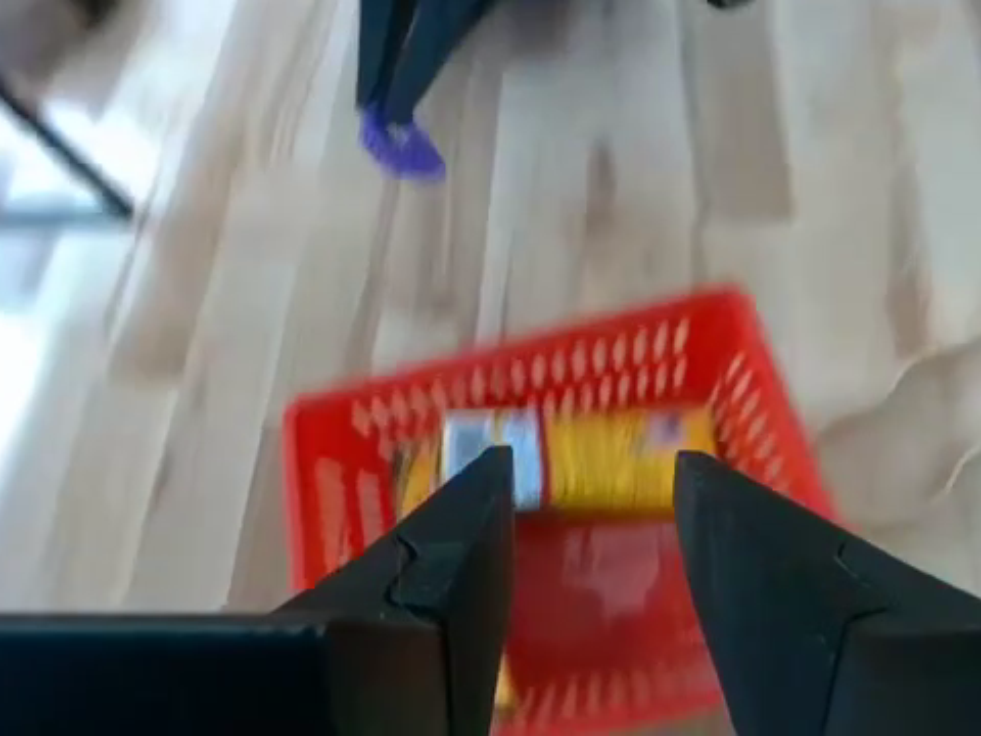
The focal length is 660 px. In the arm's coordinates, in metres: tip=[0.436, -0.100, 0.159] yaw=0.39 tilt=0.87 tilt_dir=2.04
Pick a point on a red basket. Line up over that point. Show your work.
Red basket: at (612, 667)
Spot straight below the gripper: (600, 622)
Gap right in the image ~ 0.003 m
Gap up in the image ~ -0.014 m
Image right, in the arm's axes = (cos(yaw), sin(yaw)) = (cos(0.39), sin(0.39)) = (0.925, 0.380)
Image up, in the arm's axes = (-sin(yaw), cos(yaw)) = (-0.380, 0.925)
Move = gap right * image right + gap up * image up = 0.003 * (0.925, 0.380) + (-0.014) * (-0.380, 0.925) = (0.008, -0.012) m
Target = tip + move = (0.436, -0.100) + (0.008, -0.012) = (0.444, -0.112) m
Length of the move = sqrt(0.008**2 + (-0.012)**2) = 0.014 m
Lined up already (within 0.02 m)? 0.014 < 0.02, so yes
